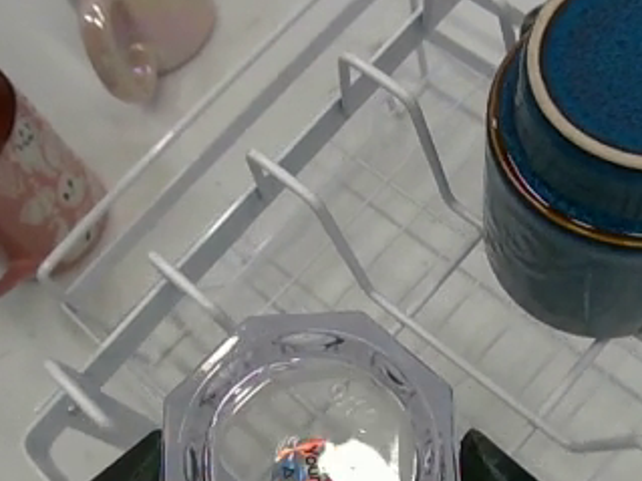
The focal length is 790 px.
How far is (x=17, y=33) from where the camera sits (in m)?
0.611

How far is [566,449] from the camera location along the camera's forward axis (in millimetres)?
412

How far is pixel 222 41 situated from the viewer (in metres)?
0.570

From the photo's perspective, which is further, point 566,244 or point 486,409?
point 486,409

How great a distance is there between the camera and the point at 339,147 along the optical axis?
51.5 centimetres

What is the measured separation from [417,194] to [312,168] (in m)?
0.070

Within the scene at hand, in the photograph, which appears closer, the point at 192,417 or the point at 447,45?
the point at 192,417

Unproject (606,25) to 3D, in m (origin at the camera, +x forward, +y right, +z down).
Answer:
(0.163, 0.057, -0.042)

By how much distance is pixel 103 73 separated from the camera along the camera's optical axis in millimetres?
491

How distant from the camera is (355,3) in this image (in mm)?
552

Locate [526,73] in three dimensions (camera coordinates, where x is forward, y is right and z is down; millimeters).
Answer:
(163, 41, -33)

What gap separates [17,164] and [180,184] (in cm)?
11.8

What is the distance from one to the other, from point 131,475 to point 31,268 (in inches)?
15.96

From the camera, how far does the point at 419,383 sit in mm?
139

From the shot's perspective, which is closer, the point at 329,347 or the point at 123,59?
the point at 329,347

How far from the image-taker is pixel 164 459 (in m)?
0.128

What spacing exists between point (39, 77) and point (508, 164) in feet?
1.611

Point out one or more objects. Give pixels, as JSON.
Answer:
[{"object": "clear glass", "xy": [310, 479]}]
